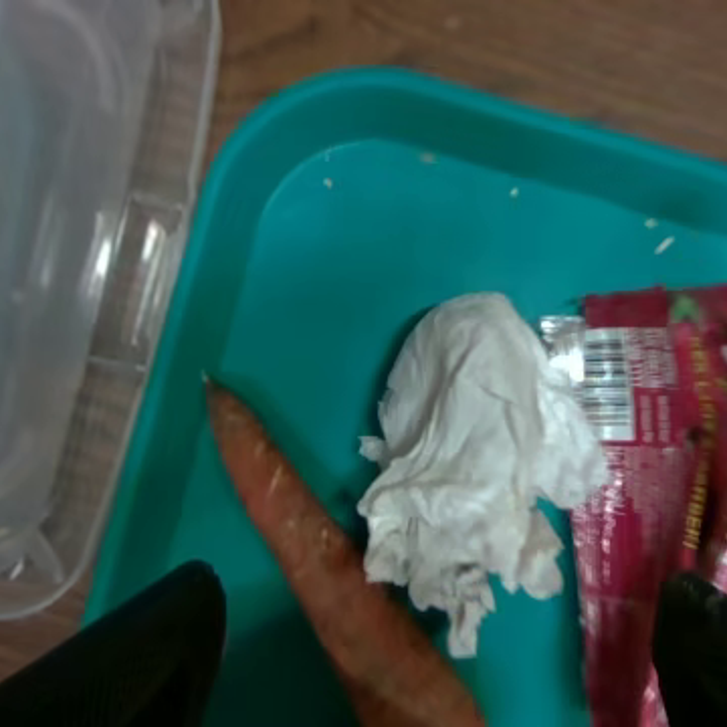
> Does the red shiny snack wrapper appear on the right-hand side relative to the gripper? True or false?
true
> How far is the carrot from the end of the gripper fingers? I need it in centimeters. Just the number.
8.3
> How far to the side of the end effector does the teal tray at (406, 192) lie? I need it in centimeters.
left by 1.0
